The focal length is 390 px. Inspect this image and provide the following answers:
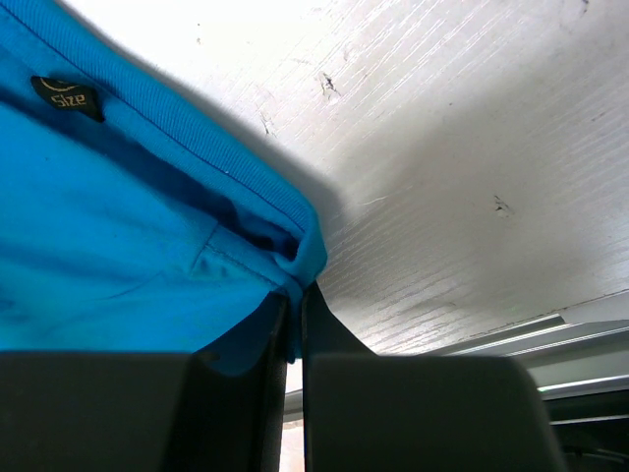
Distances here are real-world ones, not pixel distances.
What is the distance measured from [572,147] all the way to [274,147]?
75 millimetres

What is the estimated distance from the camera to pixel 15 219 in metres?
0.154

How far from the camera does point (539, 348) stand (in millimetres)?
160

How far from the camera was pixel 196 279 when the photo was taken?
0.152 metres

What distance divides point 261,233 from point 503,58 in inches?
3.33

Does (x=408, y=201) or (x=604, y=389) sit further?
(x=604, y=389)

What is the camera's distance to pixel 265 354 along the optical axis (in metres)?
0.077

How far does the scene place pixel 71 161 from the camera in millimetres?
124

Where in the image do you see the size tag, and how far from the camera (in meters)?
(67, 97), 0.106 meters

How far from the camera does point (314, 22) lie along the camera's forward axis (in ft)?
0.275

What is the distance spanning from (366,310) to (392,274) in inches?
0.97

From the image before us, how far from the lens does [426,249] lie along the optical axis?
12.2 cm

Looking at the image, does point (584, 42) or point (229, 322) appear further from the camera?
point (229, 322)

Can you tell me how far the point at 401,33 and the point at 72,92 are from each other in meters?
0.089

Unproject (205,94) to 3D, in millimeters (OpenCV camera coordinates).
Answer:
(-29, -39, 103)

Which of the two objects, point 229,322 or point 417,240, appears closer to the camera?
point 417,240

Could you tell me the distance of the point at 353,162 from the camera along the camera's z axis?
0.350ft

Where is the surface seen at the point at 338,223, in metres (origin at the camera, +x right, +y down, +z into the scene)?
(0.008, -0.006, 0.124)
